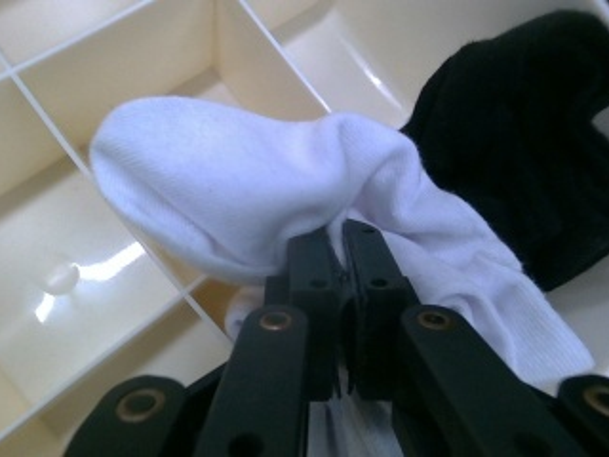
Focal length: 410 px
Looking at point (275, 313) and point (65, 191), the one further back is point (65, 191).
Of point (124, 19) and point (280, 117), the camera is farther from point (280, 117).
Straight-line distance, point (117, 185) to point (124, 19): 1.9 inches.
The segment joining point (275, 313) and point (560, 208) has a length of 2.9 inches.
The depth of point (560, 208) is 3.8 inches.
From the viewpoint of this photo, point (117, 185) is 3.1 inches away.
The segment joining point (598, 221) and point (65, 191) has a length of 5.9 inches.
The distance from the camera to point (598, 221) is 3.7 inches.
